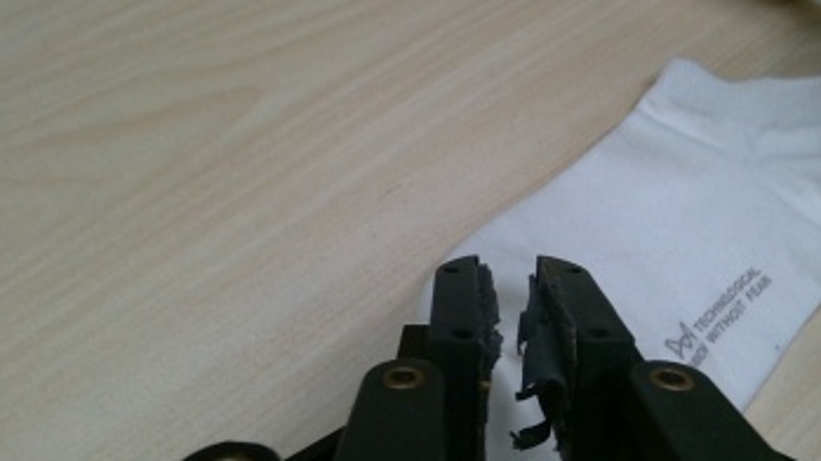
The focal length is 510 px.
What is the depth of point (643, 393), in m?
0.069
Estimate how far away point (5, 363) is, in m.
0.123
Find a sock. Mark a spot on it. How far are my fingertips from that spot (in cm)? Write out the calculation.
Where the fingertips would meet: at (507, 309), depth: about 11.4 cm
Sock: at (725, 208), depth: about 16.3 cm
Forward = object depth - fingertip depth = 16.3 - 11.4 = 4.9 cm
Right of the fingertips: about 7.5 cm
Down from the fingertips: about -2.9 cm
Distance = sqrt(forward^2 + right^2 + down^2) = sqrt(4.9^2 + 7.5^2 + (-2.9)^2) = 9.4 cm
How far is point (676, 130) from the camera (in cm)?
17.2
